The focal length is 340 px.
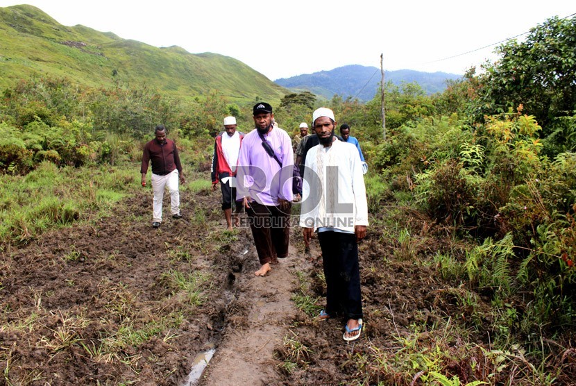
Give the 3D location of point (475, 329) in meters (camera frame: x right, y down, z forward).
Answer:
(1.63, 1.18, 2.99)

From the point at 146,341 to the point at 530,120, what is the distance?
19.5 ft

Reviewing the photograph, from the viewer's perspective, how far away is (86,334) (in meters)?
3.19

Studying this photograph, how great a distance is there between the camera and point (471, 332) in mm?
2908

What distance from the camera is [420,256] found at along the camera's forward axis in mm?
4363

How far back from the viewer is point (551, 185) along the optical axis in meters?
3.66

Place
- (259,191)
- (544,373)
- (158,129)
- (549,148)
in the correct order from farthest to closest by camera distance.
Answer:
(158,129), (549,148), (259,191), (544,373)

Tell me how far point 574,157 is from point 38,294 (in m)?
6.11

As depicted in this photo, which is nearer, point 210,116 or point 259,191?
point 259,191

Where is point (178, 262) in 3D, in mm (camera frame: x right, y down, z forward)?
(-1585, 1012, 4996)

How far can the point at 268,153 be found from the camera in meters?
4.29

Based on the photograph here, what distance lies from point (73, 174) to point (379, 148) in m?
8.40

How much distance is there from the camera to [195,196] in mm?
8797

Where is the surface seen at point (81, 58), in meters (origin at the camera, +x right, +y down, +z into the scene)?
(-35.96, -23.39, 60.00)

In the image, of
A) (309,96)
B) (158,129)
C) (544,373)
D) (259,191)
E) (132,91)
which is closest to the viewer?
(544,373)

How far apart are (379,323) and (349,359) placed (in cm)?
51

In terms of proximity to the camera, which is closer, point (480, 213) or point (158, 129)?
point (480, 213)

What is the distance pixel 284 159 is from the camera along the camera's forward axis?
437 cm

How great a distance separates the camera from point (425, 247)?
14.7 feet

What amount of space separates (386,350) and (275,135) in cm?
270

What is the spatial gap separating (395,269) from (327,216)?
160 centimetres

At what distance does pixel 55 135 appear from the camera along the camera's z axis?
988 cm

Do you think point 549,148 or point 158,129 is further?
point 158,129
